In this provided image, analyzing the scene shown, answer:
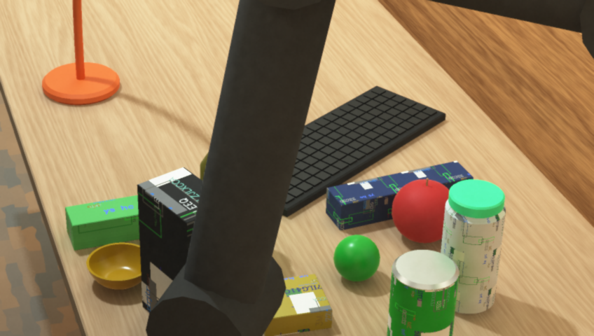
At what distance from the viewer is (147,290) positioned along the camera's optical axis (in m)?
1.554

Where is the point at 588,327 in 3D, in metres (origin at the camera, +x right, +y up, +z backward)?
(0.341, -0.187, -1.565)

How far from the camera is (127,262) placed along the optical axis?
1.641 metres

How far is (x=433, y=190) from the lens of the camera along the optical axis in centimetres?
167.4

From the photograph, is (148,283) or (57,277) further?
(57,277)

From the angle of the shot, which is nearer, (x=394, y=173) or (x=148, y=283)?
(x=148, y=283)

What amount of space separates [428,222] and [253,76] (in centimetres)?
55.1

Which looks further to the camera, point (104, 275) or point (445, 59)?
point (445, 59)

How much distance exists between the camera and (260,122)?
119.5 centimetres

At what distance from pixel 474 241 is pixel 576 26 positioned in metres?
0.446

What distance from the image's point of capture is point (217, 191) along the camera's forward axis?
49.27 inches

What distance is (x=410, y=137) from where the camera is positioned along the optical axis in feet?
6.307

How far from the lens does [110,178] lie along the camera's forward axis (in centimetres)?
182.2

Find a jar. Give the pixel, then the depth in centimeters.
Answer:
(474,241), 152.1 centimeters

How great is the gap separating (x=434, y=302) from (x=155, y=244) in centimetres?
31.7

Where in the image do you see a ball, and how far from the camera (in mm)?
(356,257), 1598 mm

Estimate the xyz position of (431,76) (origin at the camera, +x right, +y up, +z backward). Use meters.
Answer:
(0.211, 0.144, -2.106)

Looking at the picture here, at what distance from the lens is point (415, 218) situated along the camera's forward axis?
1664 mm

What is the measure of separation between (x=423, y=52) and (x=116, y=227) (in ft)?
2.333
